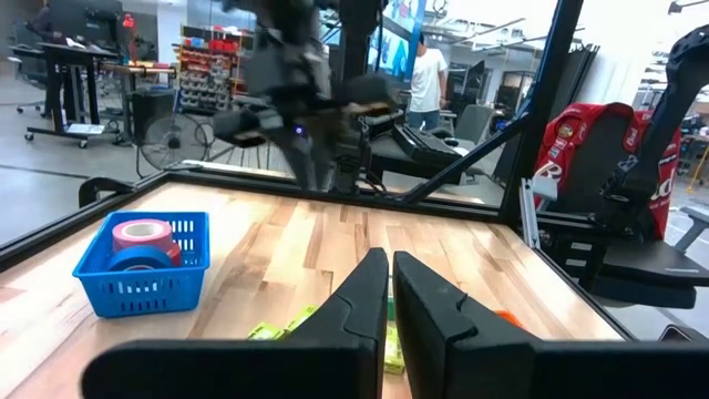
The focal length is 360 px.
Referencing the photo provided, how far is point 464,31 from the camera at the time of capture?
14.273ft

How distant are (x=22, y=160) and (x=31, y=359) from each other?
12.428ft

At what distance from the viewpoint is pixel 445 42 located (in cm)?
441.5

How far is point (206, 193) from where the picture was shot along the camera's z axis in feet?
2.569

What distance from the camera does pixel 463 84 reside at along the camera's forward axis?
4.518 m

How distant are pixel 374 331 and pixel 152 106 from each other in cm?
441.6

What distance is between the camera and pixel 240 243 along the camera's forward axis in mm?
587

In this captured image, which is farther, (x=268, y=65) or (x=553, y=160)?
(x=553, y=160)

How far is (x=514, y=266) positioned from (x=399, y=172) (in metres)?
0.670

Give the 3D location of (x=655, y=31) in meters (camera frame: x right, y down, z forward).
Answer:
(3.221, -1.876, 3.844)

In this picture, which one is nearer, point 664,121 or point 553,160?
point 664,121

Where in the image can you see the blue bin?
[100, 276]

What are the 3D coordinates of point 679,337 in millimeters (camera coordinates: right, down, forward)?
(349, 144, 385)

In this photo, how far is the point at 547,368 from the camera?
3.5 centimetres

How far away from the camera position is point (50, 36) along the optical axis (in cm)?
357.7

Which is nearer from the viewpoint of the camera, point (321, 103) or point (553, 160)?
point (321, 103)

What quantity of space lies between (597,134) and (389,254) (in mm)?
811

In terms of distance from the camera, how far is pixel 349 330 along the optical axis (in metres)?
0.061
